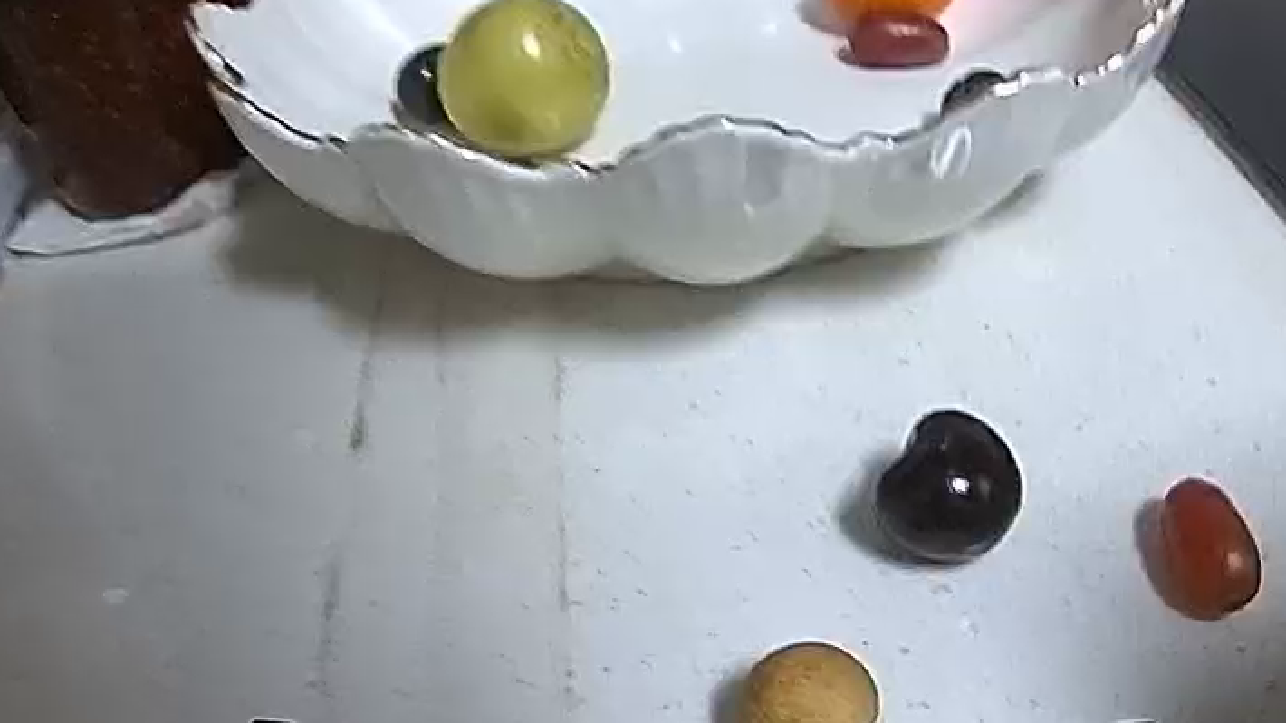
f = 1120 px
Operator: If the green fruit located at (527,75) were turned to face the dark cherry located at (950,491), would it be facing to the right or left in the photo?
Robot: right
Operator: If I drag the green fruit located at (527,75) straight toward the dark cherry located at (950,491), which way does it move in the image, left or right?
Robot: right
